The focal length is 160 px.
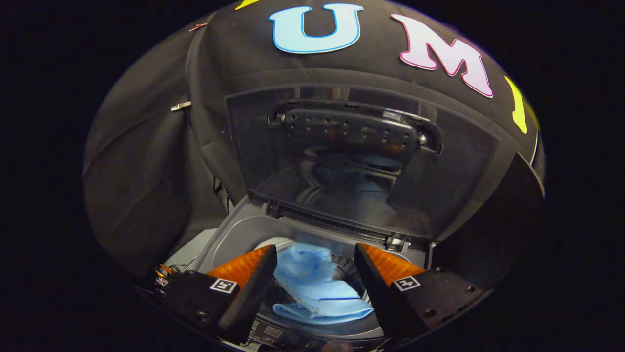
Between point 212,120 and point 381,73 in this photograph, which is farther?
point 212,120

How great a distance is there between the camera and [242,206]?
0.295 metres

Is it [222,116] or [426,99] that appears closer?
[426,99]

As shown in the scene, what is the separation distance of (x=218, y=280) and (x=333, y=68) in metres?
0.530

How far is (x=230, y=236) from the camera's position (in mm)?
255

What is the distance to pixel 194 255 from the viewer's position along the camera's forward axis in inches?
36.16

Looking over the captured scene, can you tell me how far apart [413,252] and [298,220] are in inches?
7.89

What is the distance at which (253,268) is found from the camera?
0.098m

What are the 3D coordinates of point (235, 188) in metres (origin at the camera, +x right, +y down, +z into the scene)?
(-0.497, 0.044, 0.887)

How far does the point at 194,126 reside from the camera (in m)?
0.575

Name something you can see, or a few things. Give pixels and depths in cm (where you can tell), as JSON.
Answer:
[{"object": "light blue garment", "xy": [316, 286]}, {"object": "dark see-through lid", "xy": [351, 161]}, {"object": "top-loading washing machine", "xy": [244, 234], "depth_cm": 27.4}, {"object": "handle bar", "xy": [351, 127]}]

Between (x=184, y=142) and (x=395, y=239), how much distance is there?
953 mm

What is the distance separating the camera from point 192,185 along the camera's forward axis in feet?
2.524

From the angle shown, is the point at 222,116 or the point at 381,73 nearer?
the point at 381,73

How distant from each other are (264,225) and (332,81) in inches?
18.03

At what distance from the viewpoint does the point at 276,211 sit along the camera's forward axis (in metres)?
0.271

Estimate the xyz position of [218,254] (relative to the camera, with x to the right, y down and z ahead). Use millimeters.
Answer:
(-181, 153, 226)

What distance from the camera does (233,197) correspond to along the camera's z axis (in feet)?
3.128
